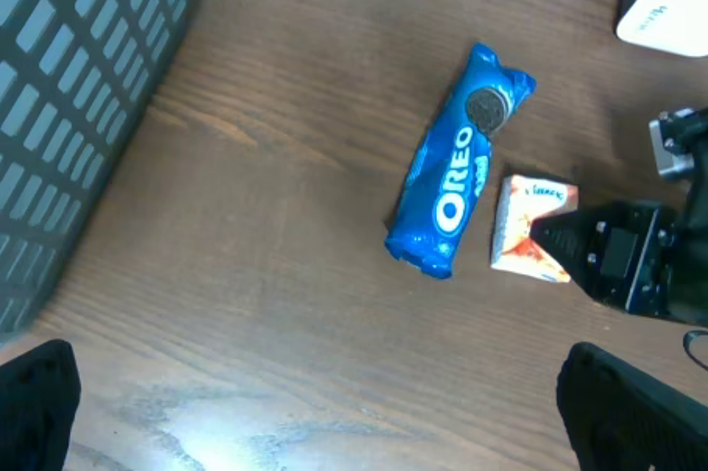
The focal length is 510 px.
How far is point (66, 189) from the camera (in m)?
0.337
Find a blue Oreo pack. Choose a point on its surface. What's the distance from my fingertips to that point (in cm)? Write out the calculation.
Where the fingertips would meet: pixel (310, 371), depth ≈ 9.5 cm
Blue Oreo pack: pixel (448, 173), depth ≈ 38.6 cm
Ahead = object depth − fingertip depth = 38.6 − 9.5 = 29.1 cm
Right of the fingertips ≈ 10.2 cm
Down from the fingertips ≈ -4.7 cm
Distance = √(ahead² + right² + down²) = √(29.1² + 10.2² + (-4.7)²) = 31.2 cm
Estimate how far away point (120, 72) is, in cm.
34.4
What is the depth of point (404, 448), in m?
0.362
